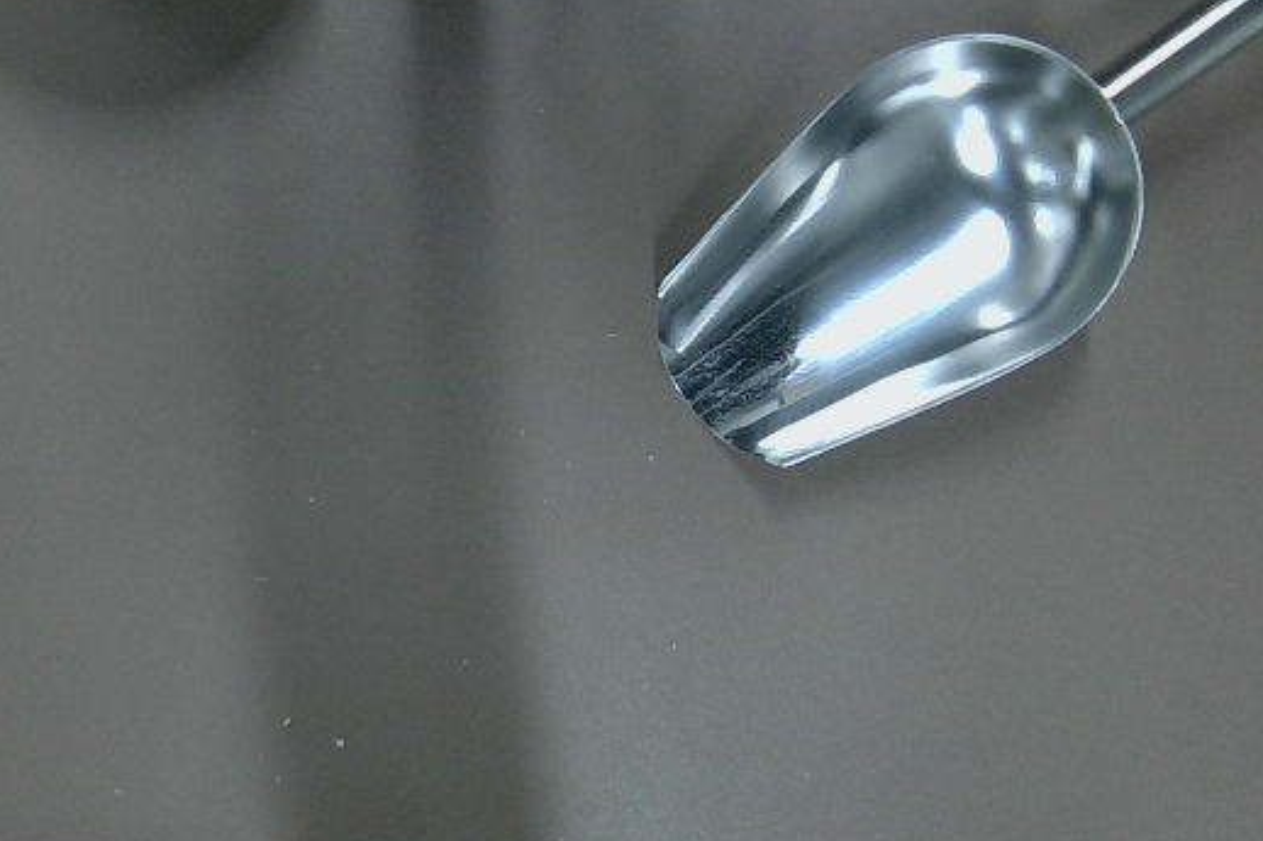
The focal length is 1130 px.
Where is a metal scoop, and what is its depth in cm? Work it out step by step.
Pixel: (949, 223)
Edges: (967, 34), (1102, 304)
Size in the image = √((1102 - 967)² + (304 - 34)²) = 302 px
Physical size ≈ 8.6 cm
Depth = focal length · physical size / size in the image = 1130 · 8.6 / 302 = 32.2 cm
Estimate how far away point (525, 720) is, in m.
0.38
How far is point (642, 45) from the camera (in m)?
0.37
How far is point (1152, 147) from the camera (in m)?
0.36
